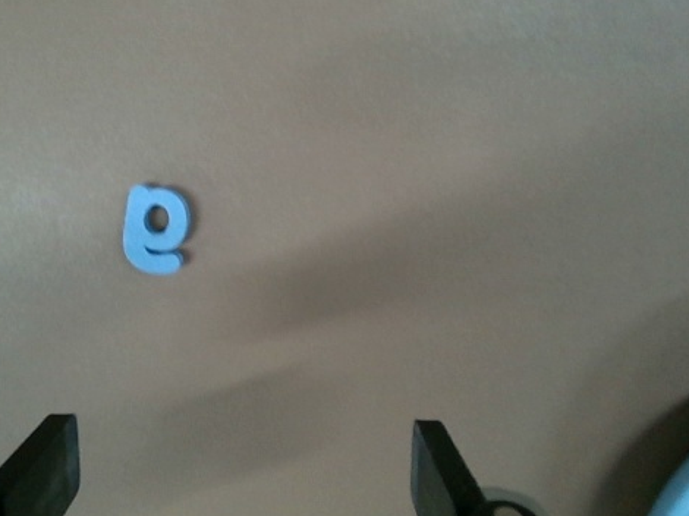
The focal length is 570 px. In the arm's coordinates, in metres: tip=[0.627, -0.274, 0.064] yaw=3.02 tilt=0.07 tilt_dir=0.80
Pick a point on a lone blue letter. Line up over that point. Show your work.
Lone blue letter: at (156, 230)
Going straight down, the gripper lands at: (263, 359)
Gap right in the image ≈ -0.041 m
Gap up in the image ≈ 0.054 m
Image right, in the arm's axes = (cos(yaw), sin(yaw)) = (cos(3.02), sin(3.02)) = (-0.993, 0.121)
Image up, in the arm's axes = (-sin(yaw), cos(yaw)) = (-0.121, -0.993)
Move = gap right × image right + gap up × image up = -0.041 × (-0.993, 0.121) + 0.054 × (-0.121, -0.993) = (0.034, -0.059) m
New position = tip + move = (0.627, -0.274) + (0.034, -0.059) = (0.661, -0.333) m
Distance to move = √(0.034² + (-0.059)²) = 0.068 m
Already lined up (within 0.02 m)? 0.068 ≥ 0.02, so no
